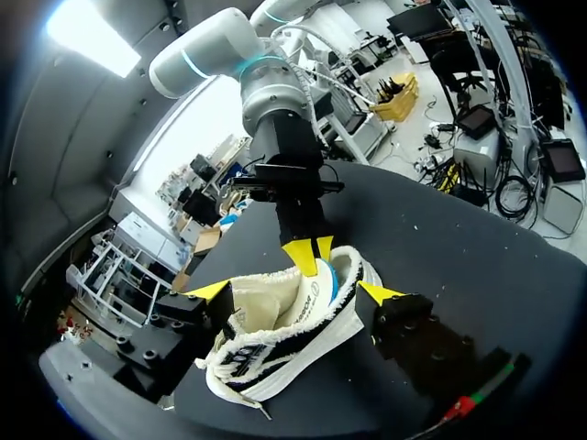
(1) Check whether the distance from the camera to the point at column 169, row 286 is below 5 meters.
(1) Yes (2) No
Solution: 1
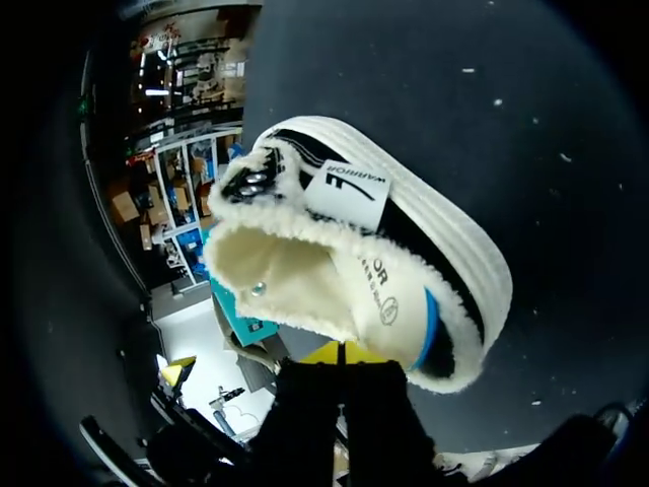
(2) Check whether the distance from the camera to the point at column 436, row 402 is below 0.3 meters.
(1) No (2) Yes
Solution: 2
